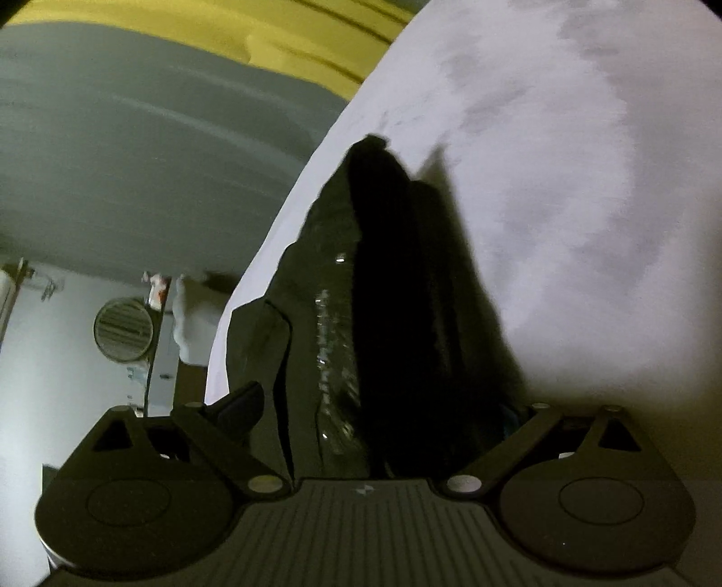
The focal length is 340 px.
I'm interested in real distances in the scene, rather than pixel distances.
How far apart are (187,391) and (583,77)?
87.85 inches

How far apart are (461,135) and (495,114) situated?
3.1 centimetres

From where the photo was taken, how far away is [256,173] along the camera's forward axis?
1.284 metres

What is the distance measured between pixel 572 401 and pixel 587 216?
0.079m

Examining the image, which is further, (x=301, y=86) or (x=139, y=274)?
(x=139, y=274)

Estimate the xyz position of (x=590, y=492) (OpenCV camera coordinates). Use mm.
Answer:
(42, 35, 48)

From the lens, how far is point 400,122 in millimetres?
287

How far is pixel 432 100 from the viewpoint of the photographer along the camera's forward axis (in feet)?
0.808

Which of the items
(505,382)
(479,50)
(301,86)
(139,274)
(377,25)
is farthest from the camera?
(139,274)

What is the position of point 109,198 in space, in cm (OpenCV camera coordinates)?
(-136.6, -59.2, 129.6)

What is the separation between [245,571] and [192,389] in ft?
7.174

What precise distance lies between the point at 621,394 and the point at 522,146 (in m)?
0.136

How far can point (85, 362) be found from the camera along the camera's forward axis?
1.830 m

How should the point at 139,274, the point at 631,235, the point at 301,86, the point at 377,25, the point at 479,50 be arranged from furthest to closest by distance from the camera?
the point at 139,274
the point at 301,86
the point at 377,25
the point at 479,50
the point at 631,235

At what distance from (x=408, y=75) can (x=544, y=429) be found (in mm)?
356

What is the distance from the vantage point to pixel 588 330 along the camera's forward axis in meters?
0.115

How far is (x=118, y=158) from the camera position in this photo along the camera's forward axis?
1085mm

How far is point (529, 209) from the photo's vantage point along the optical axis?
150 mm

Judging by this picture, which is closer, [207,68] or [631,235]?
[631,235]

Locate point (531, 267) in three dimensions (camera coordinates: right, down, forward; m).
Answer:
(0.074, -0.021, 0.145)

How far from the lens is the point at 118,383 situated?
1938 millimetres

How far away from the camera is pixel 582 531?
3.9 centimetres

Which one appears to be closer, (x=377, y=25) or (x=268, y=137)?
(x=377, y=25)
